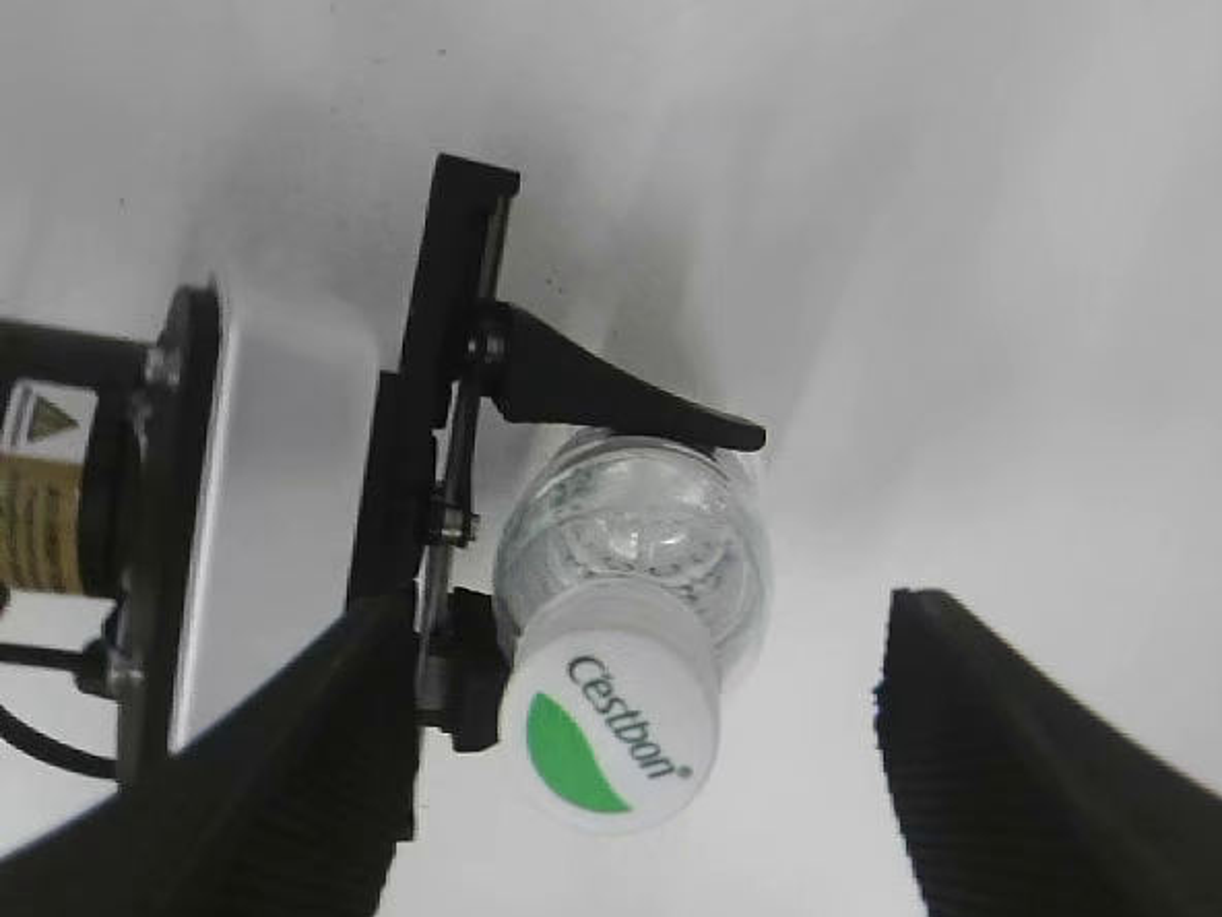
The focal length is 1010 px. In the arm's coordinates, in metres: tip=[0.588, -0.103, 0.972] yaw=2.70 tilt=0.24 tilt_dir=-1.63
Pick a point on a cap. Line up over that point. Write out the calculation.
Cap: at (612, 725)
Going straight down, the gripper lands at: (670, 589)
Error right in the image ≈ -0.008 m
Error up in the image ≈ -0.016 m
Image right, in the arm's axes = (cos(yaw), sin(yaw)) = (cos(2.70), sin(2.70)) = (-0.904, 0.427)
Image up, in the arm's axes = (-sin(yaw), cos(yaw)) = (-0.427, -0.904)
Move = error right × image right + error up × image up = -0.008 × (-0.904, 0.427) + (-0.016) × (-0.427, -0.904) = (0.014, 0.011) m
Target = tip + move = (0.588, -0.103) + (0.014, 0.011) = (0.602, -0.092) m
Length of the move = √(0.014² + 0.011²) = 0.018 m
Lined up before moving (within 0.02 m)? 0.018 < 0.02, so yes
